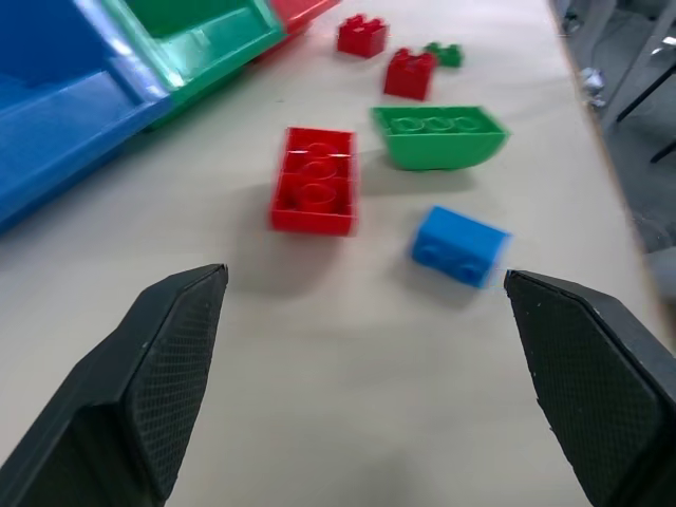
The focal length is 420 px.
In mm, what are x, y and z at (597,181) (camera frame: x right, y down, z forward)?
(139, -39, 220)

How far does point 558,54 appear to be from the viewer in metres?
0.368

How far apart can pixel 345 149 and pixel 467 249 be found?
0.073m

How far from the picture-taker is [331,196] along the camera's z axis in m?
0.160

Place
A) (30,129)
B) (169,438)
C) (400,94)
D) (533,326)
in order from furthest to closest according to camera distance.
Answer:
1. (400,94)
2. (30,129)
3. (533,326)
4. (169,438)

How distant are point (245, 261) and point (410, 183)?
9.3cm

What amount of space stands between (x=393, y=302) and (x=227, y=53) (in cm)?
17.2

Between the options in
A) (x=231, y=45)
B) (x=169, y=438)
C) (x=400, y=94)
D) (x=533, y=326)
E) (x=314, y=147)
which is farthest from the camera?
(x=400, y=94)

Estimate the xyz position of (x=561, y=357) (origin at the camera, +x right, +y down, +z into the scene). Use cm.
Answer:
(4.3, 2.0, 7.8)

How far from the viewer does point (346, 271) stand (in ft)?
0.525

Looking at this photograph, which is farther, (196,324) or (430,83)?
(430,83)

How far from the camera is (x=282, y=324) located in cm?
14.0

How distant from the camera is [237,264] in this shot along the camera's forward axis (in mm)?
159

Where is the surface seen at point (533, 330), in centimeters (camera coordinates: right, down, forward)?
(4.3, 1.7, 8.9)

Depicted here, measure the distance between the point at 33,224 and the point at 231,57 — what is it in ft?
0.438

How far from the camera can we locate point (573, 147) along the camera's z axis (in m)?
0.245

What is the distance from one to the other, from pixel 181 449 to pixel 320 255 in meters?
0.101

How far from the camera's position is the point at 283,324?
14.0 cm

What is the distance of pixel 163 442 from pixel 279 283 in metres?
0.090

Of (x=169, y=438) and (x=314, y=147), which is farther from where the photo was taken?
(x=314, y=147)

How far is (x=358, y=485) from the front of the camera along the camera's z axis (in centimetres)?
10.1

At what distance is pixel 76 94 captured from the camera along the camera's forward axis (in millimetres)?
157

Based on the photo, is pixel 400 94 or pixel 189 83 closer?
pixel 189 83
